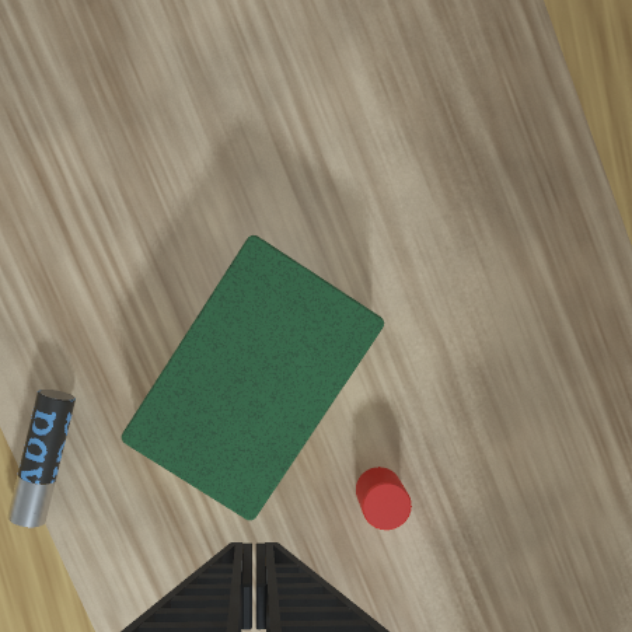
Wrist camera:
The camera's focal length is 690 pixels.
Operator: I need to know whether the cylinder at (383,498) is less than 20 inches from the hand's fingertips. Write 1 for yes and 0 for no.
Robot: 1
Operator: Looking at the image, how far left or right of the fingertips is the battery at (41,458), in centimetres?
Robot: left by 10.2
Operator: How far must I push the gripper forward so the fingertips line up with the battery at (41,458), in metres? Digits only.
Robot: 0.191
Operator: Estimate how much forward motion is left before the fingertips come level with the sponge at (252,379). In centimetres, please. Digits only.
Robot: 16.9
